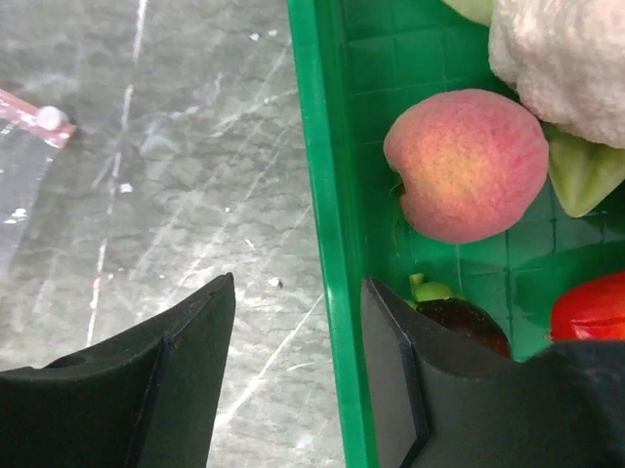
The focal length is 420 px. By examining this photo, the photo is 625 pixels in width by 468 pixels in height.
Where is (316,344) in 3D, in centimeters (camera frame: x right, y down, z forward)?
(0.3, 7.0, 26.9)

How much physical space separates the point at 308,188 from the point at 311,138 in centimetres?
6.9

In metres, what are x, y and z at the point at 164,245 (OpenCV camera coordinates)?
(-0.095, 0.007, 0.271)

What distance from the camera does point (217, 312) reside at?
122 mm

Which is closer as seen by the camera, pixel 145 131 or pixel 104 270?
pixel 145 131

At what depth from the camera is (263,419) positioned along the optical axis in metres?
0.285

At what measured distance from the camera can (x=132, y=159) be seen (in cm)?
26.3

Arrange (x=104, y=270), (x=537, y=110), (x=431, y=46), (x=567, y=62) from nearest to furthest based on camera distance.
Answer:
(x=567, y=62) → (x=537, y=110) → (x=431, y=46) → (x=104, y=270)

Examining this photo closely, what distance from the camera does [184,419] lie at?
91mm

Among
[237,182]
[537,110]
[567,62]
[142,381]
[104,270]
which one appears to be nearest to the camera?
[142,381]

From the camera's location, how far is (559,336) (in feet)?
0.699

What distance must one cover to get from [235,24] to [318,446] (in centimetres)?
26.9

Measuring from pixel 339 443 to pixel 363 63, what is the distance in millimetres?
238

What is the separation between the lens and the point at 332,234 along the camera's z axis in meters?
0.190

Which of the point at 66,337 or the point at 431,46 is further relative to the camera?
the point at 66,337

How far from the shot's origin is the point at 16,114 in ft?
0.880

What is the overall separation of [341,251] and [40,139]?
0.701 feet

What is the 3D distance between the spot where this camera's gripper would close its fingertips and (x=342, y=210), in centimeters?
5.7

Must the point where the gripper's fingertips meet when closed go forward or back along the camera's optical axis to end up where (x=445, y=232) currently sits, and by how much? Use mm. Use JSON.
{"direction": "forward", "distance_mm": 39}

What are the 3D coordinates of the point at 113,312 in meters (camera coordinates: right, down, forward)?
(-0.134, 0.053, 0.285)

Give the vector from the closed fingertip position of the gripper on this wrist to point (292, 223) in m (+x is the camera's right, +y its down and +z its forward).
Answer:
(-0.007, -0.024, 0.107)

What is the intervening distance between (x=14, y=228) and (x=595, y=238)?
14.25 inches

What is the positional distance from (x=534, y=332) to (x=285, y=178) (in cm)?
17.2

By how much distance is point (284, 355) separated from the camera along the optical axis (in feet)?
0.898

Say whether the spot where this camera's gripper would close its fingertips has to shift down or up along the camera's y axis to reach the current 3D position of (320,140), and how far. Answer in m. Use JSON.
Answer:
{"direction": "up", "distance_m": 0.058}

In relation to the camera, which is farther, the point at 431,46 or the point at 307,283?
the point at 307,283

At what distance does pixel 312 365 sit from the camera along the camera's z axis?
0.893ft
